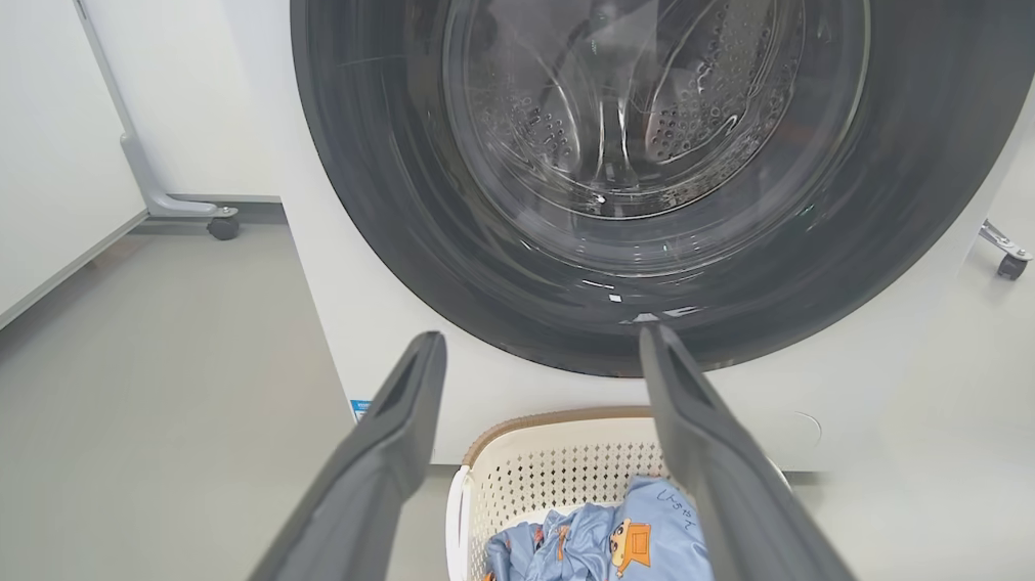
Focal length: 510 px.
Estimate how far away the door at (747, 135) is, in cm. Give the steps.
True size ≈ 48.8 cm
Edges: (311, 135), (1006, 135)
Apparent size = 1006 - 311 = 695 px
Depth = focal length * true size / apparent size = 510 * 48.8 / 695 = 35.8 cm
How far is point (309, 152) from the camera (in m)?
0.393
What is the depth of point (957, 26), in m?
0.303
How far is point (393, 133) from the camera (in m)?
0.376
